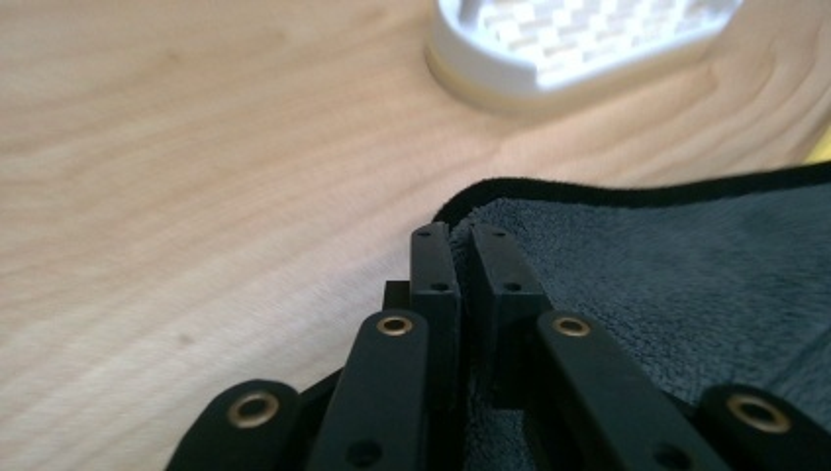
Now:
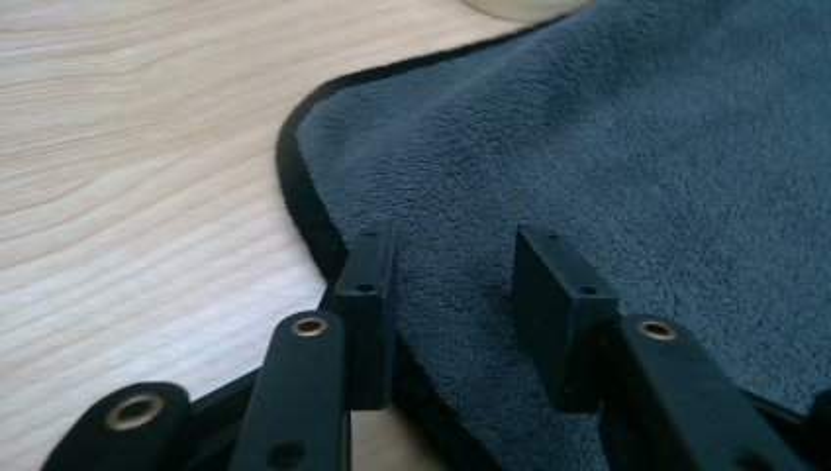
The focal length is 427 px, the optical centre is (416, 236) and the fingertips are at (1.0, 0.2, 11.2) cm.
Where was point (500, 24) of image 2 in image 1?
[483, 118]
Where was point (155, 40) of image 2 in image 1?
[92, 135]
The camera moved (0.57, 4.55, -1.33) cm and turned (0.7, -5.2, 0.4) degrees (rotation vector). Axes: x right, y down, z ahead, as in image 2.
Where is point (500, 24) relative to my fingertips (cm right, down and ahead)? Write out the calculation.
Same point in image 1: (483, 118)
Lens distortion: small
Corrected for the turn = (483, 118) rotated by (-0.7, 5.2, -0.4) degrees = (522, 121)
Disparity in y = 121 - 24 = 97 px
Pixels from centre = 121 - 236 = -115 px
Depth = (focal length * move down - pixels from centre * move ahead) / disparity = (427 * 4.55 - (-115) * (-1.33)) / 97 = (1942.85 - 152.95) / 97 = 1789.9 / 97 = 18.5 cm
Right of the camera = (x - centre x) * depth / focal length = (500 - 416) * 18.5 / 427 = 3.6 cm
Down from the camera = (y - centre y) * depth / focal length = (24 - 236) * 18.5 / 427 = -9.2 cm
From the fingertips = (right, down, depth) - fingertips = (3.6, -9.2, 18.5) - (1.0, 0.2, 11.2) = (2.6, -9.4, 7.3) cm
Between the fingers? no
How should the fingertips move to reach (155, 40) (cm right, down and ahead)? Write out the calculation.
Same point in image 1: (92, 135)
Lens distortion: small
Corrected for the turn = (92, 135) rotated by (-0.7, 5.2, -0.4) degrees = (149, 148)
Disparity in y = 148 - 40 = 108 px
Pixels from centre = 148 - 236 = -88 px
Depth = (focal length * move down - pixels from centre * move ahead) / disparity = (427 * 4.55 - (-88) * (-1.33)) / 108 = (1942.85 - 117.04) / 108 = 1825.81 / 108 = 16.9 cm
Right of the camera = (x - centre x) * depth / focal length = (155 - 416) * 16.9 / 427 = -10.3 cm
Down from the camera = (y - centre y) * depth / focal length = (40 - 236) * 16.9 / 427 = -7.8 cm
From the fingertips = (right, down, depth) - fingertips = (-10.3, -7.8, 16.9) - (1.0, 0.2, 11.2) = (-11.3, -8.0, 5.7) cm
Between the fingers? no
